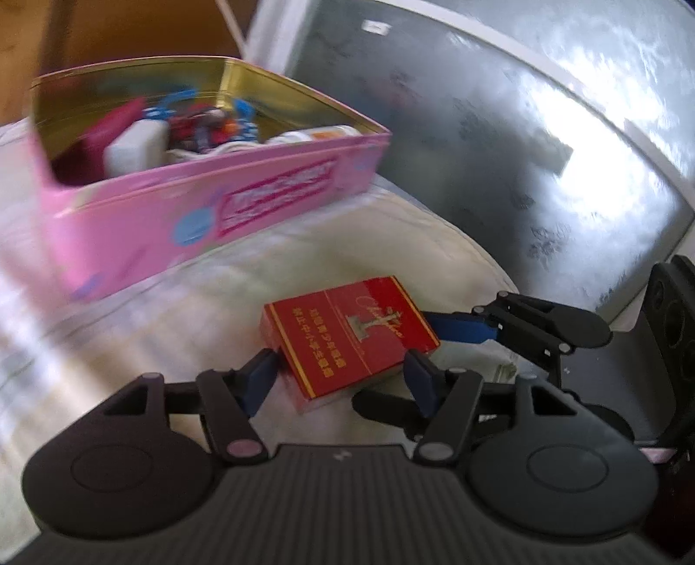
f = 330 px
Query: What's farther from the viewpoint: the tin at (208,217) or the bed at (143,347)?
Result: the tin
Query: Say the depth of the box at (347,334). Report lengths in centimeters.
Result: Maybe 16.2 centimeters.
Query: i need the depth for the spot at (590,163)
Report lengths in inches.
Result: Around 12.5 inches.
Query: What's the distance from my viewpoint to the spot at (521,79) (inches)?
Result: Somewhere near 12.6 inches.
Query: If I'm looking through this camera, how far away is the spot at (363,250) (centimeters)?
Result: Its depth is about 25.6 centimeters.
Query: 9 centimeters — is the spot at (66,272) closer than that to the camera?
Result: no
